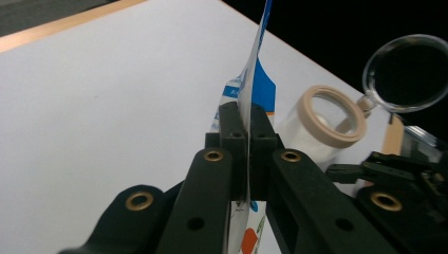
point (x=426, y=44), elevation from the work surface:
17.3 centimetres
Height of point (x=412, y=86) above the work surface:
13.9 centimetres
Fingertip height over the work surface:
16.9 centimetres
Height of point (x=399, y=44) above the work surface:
16.0 centimetres
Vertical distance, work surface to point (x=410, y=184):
9.1 centimetres
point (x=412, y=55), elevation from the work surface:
15.8 centimetres
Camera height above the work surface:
25.6 centimetres
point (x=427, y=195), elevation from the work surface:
9.7 centimetres
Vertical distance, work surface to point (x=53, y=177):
0.0 centimetres
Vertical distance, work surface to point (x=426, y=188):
9.8 centimetres
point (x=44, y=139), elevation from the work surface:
0.0 centimetres
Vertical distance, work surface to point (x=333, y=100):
8.5 centimetres
